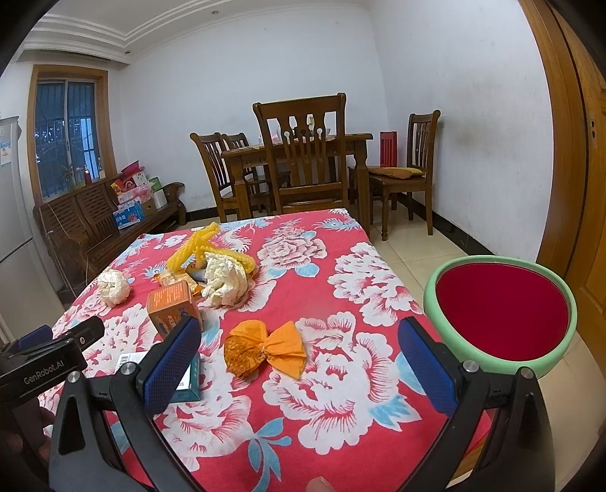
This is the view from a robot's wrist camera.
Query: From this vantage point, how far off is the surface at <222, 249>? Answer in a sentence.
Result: I'd say 0.32 metres.
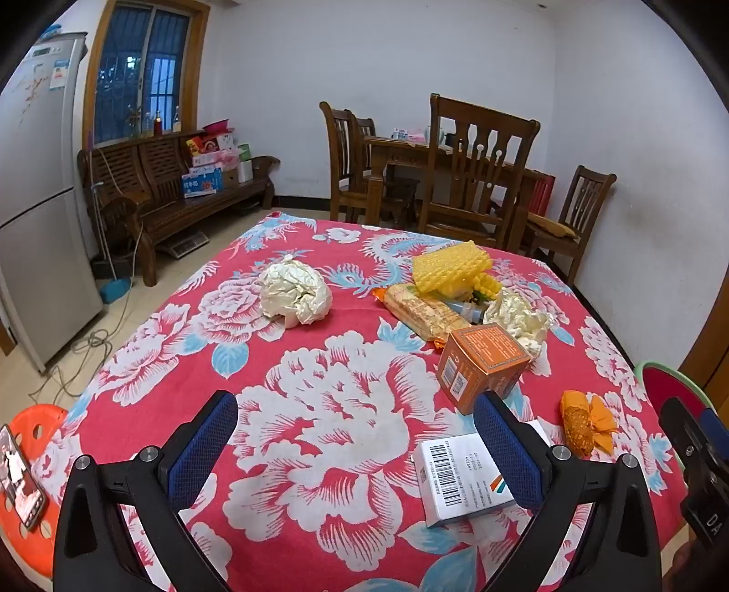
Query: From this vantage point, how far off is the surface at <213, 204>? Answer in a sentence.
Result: I'd say 1.74 metres.
